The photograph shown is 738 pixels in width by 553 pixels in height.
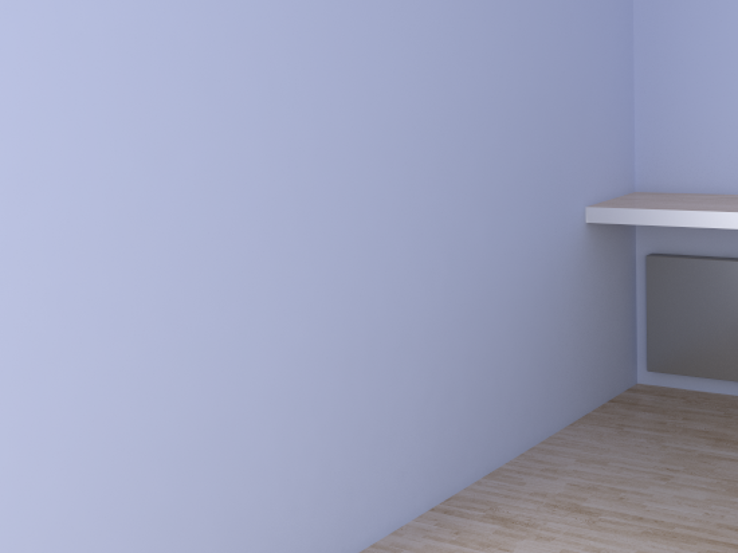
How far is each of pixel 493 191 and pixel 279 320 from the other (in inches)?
45.2

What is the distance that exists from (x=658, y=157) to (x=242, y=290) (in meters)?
2.42

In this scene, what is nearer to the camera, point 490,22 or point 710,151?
point 490,22

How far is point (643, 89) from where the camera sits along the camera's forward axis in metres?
4.89

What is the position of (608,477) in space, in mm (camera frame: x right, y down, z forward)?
(829, 694, 4061)

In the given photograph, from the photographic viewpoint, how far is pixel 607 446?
14.4 ft

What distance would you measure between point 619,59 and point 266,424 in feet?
7.85

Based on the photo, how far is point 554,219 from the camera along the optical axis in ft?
14.6

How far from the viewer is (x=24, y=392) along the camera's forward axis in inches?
102

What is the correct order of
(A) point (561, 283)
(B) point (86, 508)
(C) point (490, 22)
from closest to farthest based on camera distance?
(B) point (86, 508)
(C) point (490, 22)
(A) point (561, 283)

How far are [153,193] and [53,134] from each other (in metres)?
0.31

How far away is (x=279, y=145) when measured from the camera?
10.5ft

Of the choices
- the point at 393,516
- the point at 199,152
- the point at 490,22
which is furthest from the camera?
the point at 490,22

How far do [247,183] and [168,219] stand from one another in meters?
0.29

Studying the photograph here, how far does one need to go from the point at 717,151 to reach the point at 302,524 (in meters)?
2.43

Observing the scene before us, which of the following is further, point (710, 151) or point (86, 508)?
point (710, 151)

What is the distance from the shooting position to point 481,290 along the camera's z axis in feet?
13.3

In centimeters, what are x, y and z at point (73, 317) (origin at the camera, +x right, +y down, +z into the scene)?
(-66, 9, 268)

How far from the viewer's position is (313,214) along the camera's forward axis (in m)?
3.32

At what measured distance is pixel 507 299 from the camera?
165 inches

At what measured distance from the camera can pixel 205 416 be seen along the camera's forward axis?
9.94ft

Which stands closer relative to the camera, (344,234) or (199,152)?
(199,152)

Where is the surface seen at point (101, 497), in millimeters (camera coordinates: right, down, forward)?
(-620, 512, 2771)
